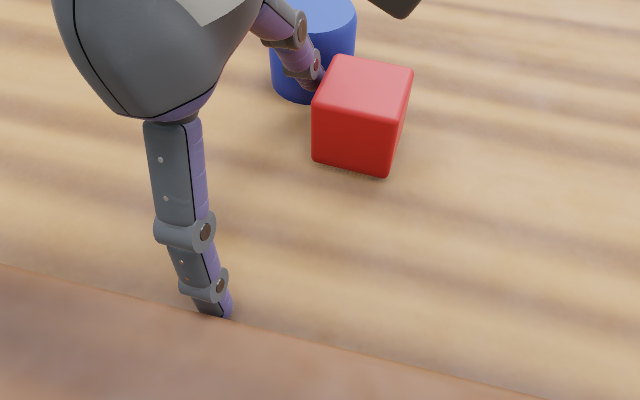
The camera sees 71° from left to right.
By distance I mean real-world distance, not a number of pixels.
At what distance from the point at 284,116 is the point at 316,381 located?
0.182 m

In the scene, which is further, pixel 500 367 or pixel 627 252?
pixel 627 252

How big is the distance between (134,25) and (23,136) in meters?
0.233

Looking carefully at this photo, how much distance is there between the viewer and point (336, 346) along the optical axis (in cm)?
21.3

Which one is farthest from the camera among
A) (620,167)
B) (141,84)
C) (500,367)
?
(620,167)

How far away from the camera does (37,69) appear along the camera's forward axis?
339 mm

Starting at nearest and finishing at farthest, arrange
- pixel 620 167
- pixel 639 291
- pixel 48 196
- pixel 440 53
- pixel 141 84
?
1. pixel 141 84
2. pixel 639 291
3. pixel 48 196
4. pixel 620 167
5. pixel 440 53

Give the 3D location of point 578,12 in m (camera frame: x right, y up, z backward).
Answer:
(0.228, 0.165, -0.398)

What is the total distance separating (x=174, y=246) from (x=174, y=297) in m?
0.063

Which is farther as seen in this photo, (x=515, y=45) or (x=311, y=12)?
(x=515, y=45)

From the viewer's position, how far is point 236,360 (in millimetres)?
194

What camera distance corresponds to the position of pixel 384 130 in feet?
0.800

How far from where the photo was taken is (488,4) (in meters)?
0.404

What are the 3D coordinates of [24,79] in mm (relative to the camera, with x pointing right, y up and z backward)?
(-217, 88, -331)

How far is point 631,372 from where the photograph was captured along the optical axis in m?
0.208

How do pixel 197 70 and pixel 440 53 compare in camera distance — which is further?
pixel 440 53

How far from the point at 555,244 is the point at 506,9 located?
0.247 m

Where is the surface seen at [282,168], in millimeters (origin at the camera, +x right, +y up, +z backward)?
(-23, 20, -281)

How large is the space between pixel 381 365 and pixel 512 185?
146 mm

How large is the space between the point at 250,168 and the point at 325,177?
47mm

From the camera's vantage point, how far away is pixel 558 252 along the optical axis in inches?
9.70

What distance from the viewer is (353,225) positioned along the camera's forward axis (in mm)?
256

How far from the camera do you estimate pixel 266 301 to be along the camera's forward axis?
0.743 ft
